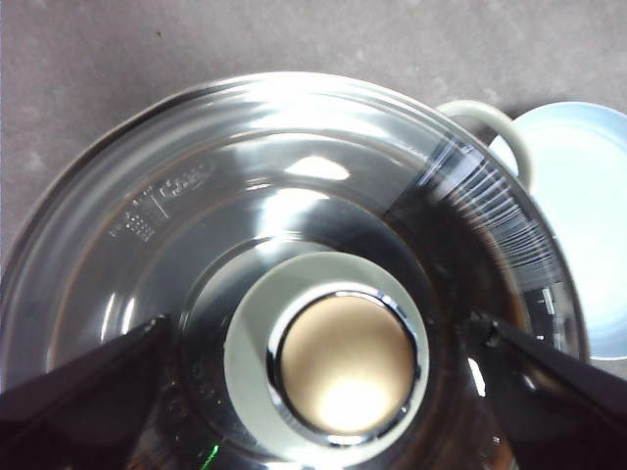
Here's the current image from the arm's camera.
From where this photo was taken, how far away is the knob seen at (343, 359) (mm)?
Answer: 103 millimeters
By how much, and which way, is the knob seen at (343, 359) off to the side of the gripper (mm)?
Answer: 5 millimeters right
